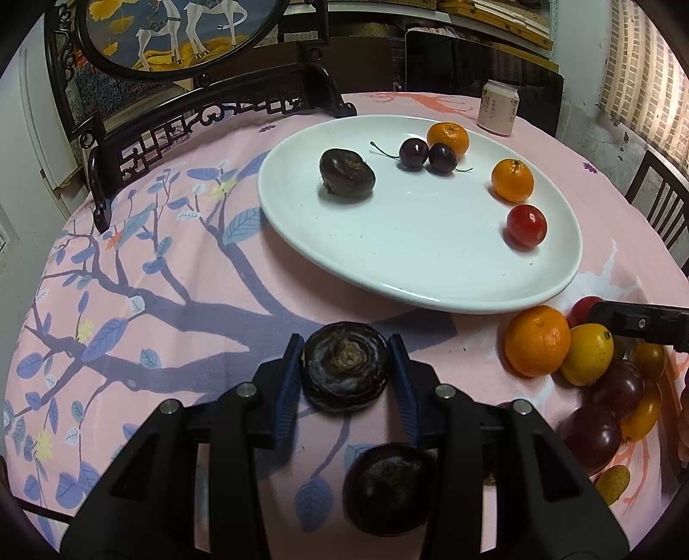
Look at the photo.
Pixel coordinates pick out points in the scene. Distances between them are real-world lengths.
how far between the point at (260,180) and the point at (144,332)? From the point at (260,180) to the point at (144,332) it is 0.126 meters.
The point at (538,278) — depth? The distance between the lens and the point at (538,278) is 0.134 meters.
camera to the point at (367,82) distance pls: The depth of the point at (367,82) is 0.885 meters.
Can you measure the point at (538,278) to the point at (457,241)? The 3D distance between the point at (538,278) and the point at (457,241) comes to 0.061 meters.
